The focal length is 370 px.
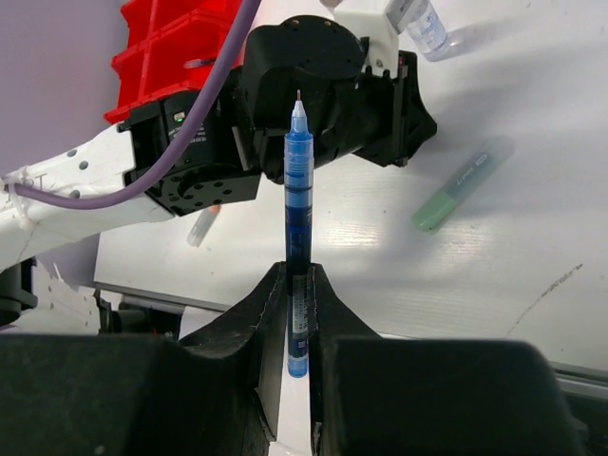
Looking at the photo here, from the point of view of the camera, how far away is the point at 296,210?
0.420ft

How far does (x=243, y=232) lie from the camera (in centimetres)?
56.2

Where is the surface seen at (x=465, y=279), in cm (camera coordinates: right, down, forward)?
(15.2, 5.4, 36.8)

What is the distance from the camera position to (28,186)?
0.251 meters

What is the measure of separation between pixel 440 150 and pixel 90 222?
33.7cm

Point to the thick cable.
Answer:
(228, 67)

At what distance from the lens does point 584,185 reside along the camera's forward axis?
0.321 metres

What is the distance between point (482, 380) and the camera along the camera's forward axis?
32 mm

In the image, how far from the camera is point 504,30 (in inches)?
14.96

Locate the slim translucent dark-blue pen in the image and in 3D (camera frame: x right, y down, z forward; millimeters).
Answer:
(298, 218), at (-5, -2, 130)

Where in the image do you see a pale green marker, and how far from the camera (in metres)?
(456, 195), 0.374 metres

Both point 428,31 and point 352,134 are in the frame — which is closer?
point 352,134

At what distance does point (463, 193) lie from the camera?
37.2 centimetres

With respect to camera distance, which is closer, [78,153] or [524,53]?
[78,153]

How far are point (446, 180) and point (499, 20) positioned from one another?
176mm

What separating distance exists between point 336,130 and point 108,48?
896 mm

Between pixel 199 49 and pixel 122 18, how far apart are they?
0.435 metres

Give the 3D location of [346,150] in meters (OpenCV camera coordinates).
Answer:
(0.028, -0.061, 0.305)

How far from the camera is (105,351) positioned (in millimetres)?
33

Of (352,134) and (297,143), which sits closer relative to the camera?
(297,143)
